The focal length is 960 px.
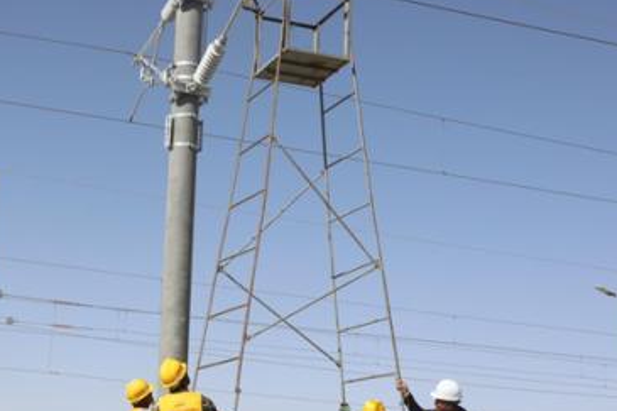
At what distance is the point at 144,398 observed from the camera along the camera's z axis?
996cm

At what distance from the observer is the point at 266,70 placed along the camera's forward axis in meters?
11.8

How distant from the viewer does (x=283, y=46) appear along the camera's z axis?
11390 millimetres

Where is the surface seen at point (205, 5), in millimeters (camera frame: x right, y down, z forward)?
(-1400, -2711, 12914)

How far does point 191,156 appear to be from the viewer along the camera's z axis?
12.1m

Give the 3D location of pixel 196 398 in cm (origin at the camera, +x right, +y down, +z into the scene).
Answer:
(-101, 174, 861)

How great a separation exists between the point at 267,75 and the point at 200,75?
107cm

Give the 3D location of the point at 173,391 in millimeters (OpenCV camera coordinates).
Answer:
(-1288, 1771, 9039)

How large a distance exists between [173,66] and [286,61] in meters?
1.77

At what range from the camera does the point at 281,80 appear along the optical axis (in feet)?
39.4

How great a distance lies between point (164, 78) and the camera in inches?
509

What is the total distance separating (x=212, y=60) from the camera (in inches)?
484

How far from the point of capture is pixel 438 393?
31.4 ft

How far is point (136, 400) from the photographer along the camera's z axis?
9.94m
